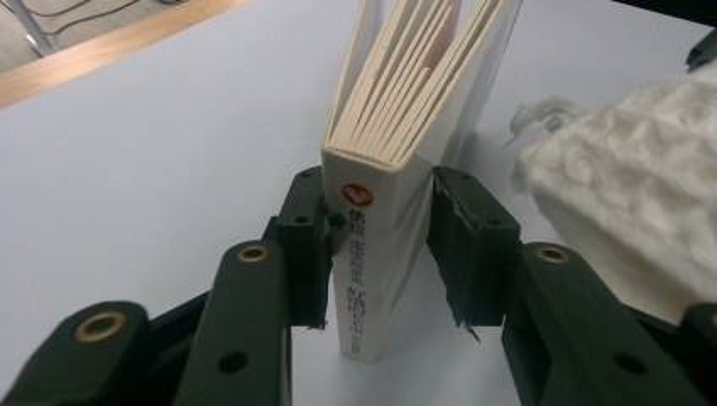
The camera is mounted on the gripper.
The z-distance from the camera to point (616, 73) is 12.4 inches.
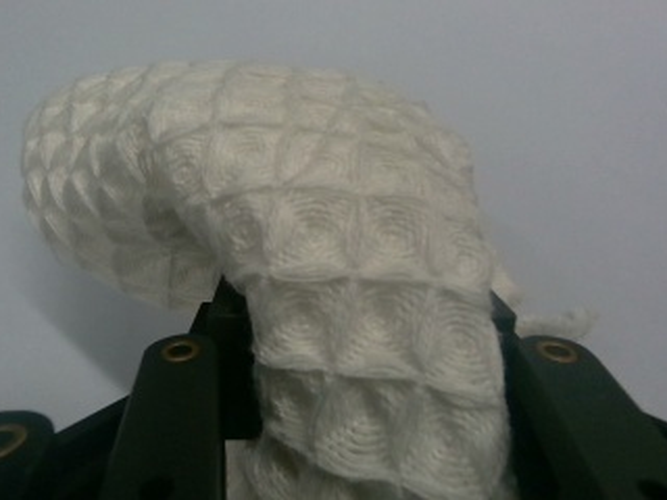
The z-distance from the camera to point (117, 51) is 8.9 inches.
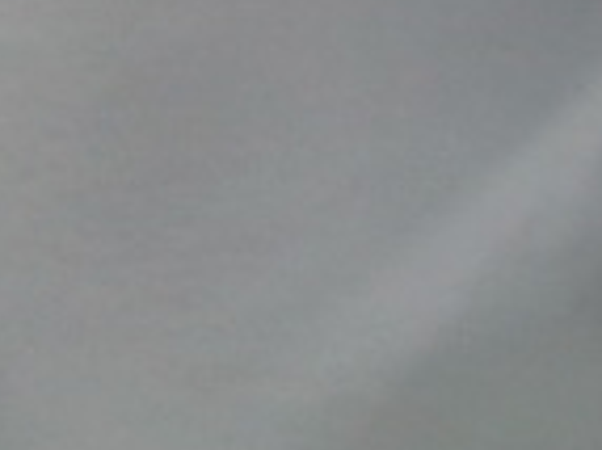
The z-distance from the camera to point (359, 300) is 3.9 inches.
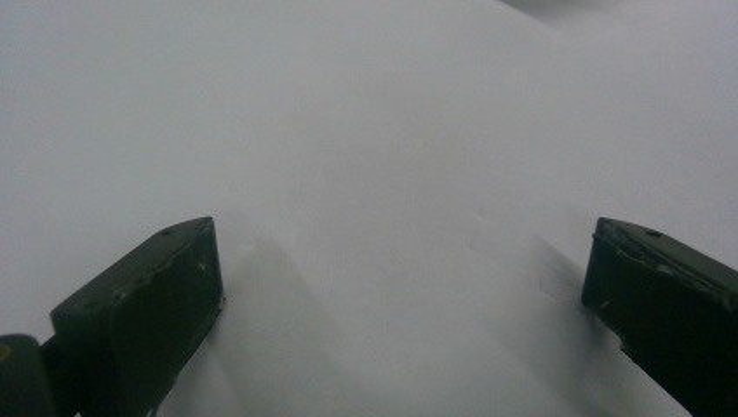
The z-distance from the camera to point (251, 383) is 3.5 inches.
